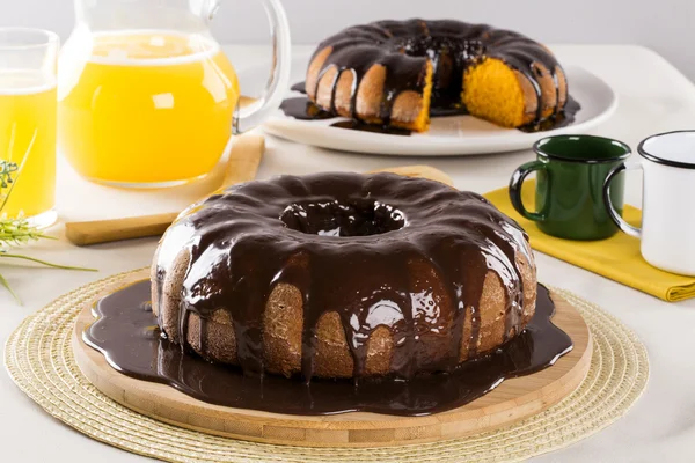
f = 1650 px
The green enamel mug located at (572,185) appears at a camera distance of 1238 millimetres.
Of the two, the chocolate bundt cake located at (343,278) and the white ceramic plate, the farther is the white ceramic plate.
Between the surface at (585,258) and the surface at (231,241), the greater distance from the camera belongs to the surface at (585,258).
